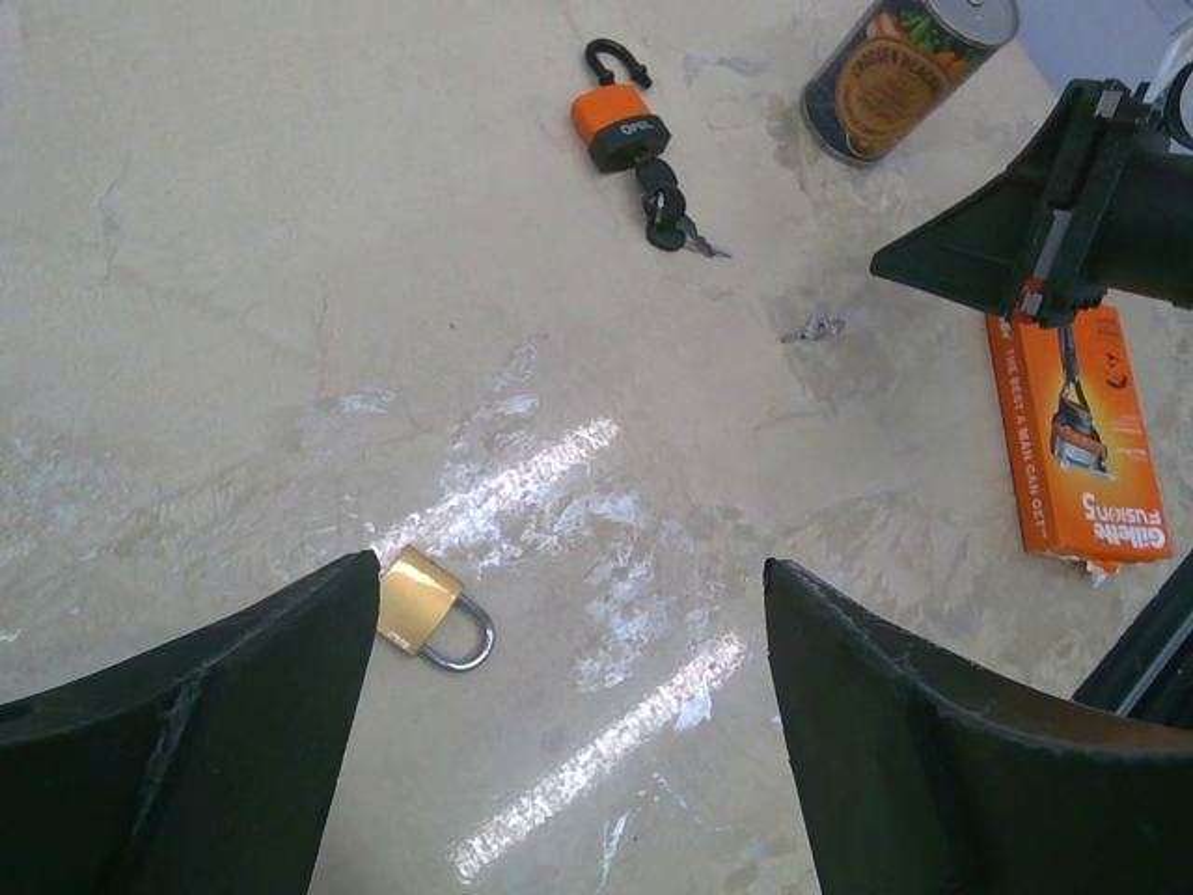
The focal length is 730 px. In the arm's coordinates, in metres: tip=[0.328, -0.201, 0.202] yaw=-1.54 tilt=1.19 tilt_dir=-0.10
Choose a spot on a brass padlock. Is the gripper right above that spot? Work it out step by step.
Brass padlock: at (420, 592)
Going straight down, the gripper lands at: (454, 643)
Gap right in the image ≈ -0.017 m
Gap up in the image ≈ 0.020 m
Image right, in the arm's axes = (cos(yaw), sin(yaw)) = (cos(-1.54), sin(-1.54)) = (0.031, -1.000)
Image up, in the arm's axes = (-sin(yaw), cos(yaw)) = (1.000, 0.031)
Move = gap right · image right + gap up · image up = -0.017 · (0.031, -1.000) + 0.020 · (1.000, 0.031) = (0.019, 0.018) m
New position = tip + move = (0.328, -0.201) + (0.019, 0.018) = (0.347, -0.183) m
Distance to move = √(0.019² + 0.018²) = 0.026 m
Lined up (within 0.02 m)? 0.026 ≥ 0.02, so no
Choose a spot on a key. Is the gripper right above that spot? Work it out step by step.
Key: at (685, 224)
Going straight down, the gripper lands at: (454, 643)
Gap right in the image ≈ 0.112 m
Gap up in the image ≈ 0.232 m
Image right, in the arm's axes = (cos(yaw), sin(yaw)) = (cos(-1.54), sin(-1.54)) = (0.031, -1.000)
Image up, in the arm's axes = (-sin(yaw), cos(yaw)) = (1.000, 0.031)
Move = gap right · image right + gap up · image up = 0.112 · (0.031, -1.000) + 0.232 · (1.000, 0.031) = (0.235, -0.105) m
New position = tip + move = (0.328, -0.201) + (0.235, -0.105) = (0.563, -0.306) m
Distance to move = √(0.235² + (-0.105)²) = 0.257 m
Lined up (within 0.02 m)? 0.257 ≥ 0.02, so no
